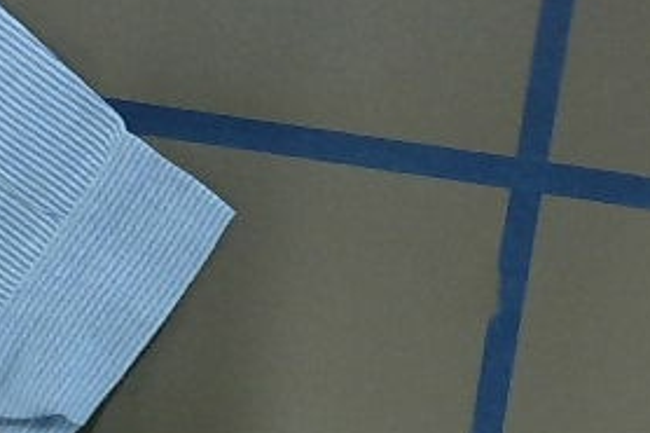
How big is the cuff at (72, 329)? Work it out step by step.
True size ≈ 10.2 cm
Edge pixels: (0, 432), (184, 171)
Apparent size = sqrt((184 - 0)^2 + (432 - 171)^2) = 319 px
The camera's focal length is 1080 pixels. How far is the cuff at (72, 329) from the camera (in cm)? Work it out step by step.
Depth = focal length * true size / apparent size = 1080 * 10.2 / 319 = 34.5 cm
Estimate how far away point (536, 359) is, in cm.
33.9
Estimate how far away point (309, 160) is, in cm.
34.3
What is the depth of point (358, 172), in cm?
34.2
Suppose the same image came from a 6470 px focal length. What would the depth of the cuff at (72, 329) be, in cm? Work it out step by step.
Depth = focal length * true size / apparent size = 6470 * 10.2 / 319 = 206.9 cm
